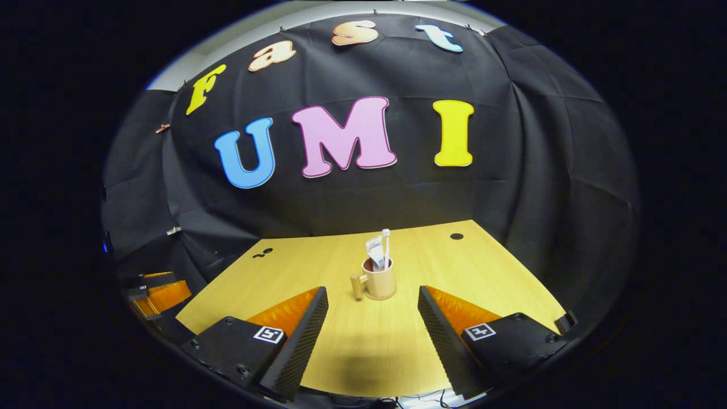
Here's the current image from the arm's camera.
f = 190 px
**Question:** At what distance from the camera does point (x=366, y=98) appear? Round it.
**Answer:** 21 inches.

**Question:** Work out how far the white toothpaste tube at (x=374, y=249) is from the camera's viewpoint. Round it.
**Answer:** 16 inches.

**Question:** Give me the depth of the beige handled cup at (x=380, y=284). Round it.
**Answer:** 16 inches.

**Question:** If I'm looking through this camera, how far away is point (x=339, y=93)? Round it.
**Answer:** 21 inches.

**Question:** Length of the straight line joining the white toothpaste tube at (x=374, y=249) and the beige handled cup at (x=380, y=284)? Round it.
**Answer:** 4 inches.

